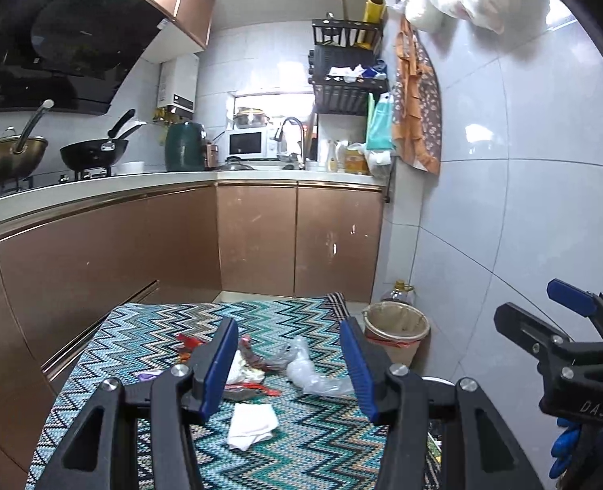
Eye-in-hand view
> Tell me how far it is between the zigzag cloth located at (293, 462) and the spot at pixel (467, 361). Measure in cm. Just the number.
60.5
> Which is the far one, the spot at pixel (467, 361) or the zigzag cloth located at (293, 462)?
spot at pixel (467, 361)
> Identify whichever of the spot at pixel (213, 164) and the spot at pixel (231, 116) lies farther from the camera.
spot at pixel (231, 116)
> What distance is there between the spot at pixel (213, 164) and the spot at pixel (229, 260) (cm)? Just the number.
61.3
